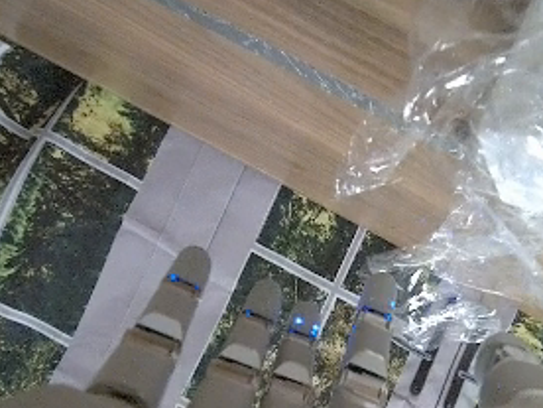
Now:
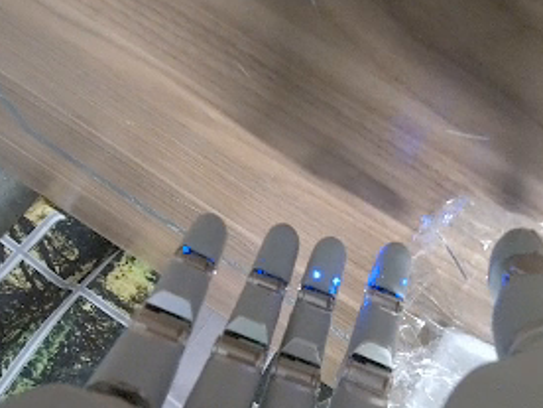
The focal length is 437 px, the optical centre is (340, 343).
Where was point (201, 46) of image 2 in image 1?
out of view
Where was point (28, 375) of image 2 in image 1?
[9, 240]
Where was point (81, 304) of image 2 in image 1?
[50, 151]
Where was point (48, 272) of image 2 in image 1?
[6, 121]
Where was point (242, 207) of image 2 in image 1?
out of view
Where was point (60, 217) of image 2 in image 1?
[4, 48]
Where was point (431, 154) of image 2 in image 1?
out of view
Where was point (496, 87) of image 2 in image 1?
out of view
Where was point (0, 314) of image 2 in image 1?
out of view
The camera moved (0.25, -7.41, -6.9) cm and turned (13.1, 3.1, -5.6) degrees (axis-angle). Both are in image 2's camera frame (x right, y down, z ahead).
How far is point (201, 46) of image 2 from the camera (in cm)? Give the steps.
Same point in image 1: out of view, so can't triangulate
Depth ~ 16.8 cm
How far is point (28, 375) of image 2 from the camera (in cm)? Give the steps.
Same point in image 1: (9, 240)
Lens distortion: small, but non-square pixels can throw off triangulation
Depth ~ 58.9 cm
